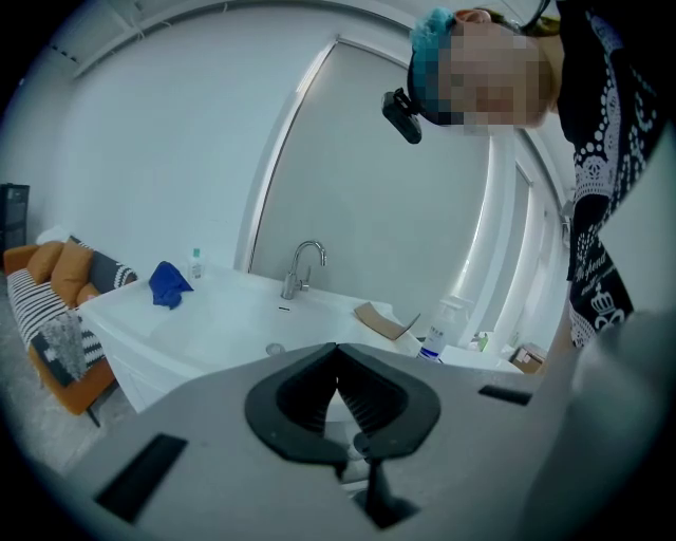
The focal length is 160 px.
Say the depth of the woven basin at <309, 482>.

I can't answer that: there isn't a woven basin in the photo.

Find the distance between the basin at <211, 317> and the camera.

Looks like 0.388 meters.

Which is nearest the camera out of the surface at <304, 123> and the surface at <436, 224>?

The surface at <304, 123> is nearer the lens.

